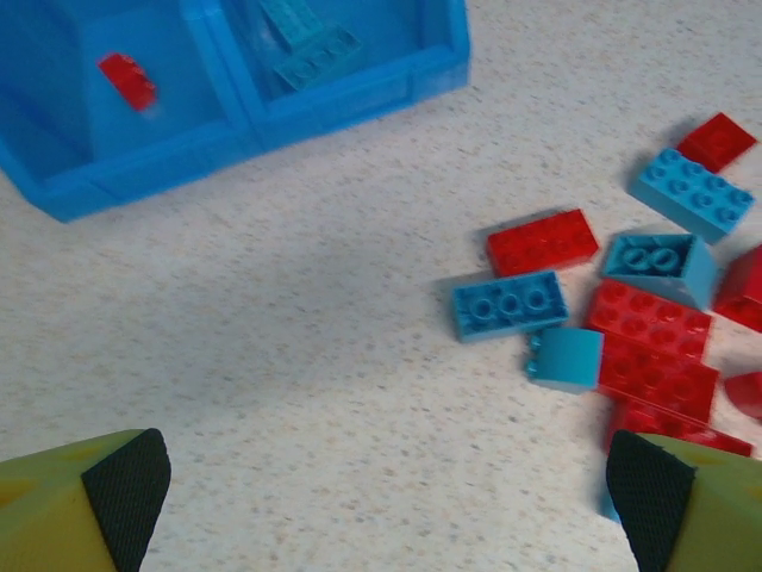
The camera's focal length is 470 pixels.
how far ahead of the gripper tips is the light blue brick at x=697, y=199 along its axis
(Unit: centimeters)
Approximately 22 centimeters.
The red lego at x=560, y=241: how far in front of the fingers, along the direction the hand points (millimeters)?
The red lego at x=560, y=241: 204 millimeters.
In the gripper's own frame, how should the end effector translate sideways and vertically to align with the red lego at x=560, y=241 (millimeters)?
The gripper should go 107 millimeters to the right and 34 millimeters down.
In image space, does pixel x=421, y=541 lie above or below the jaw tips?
In the shot, pixel x=421, y=541 is below the jaw tips.
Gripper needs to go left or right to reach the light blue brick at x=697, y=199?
right
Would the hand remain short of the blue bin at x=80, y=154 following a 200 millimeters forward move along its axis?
yep
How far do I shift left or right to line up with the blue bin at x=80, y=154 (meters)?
I'd say 0.24 meters to the left.
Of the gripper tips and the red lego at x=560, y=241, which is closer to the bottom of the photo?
The gripper tips are nearer the bottom of the photo than the red lego at x=560, y=241.
